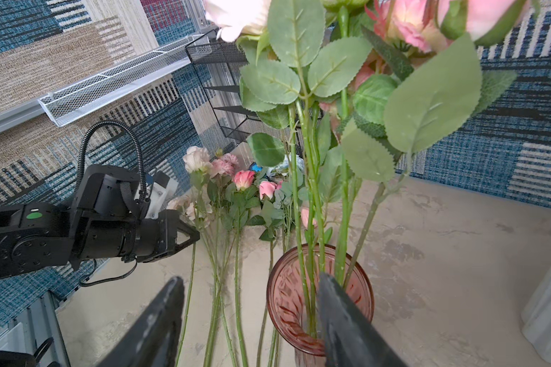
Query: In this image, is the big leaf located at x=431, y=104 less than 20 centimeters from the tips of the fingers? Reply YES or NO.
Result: YES
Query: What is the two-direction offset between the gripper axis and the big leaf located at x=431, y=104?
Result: right: 10.9 centimeters, then up: 4.9 centimeters
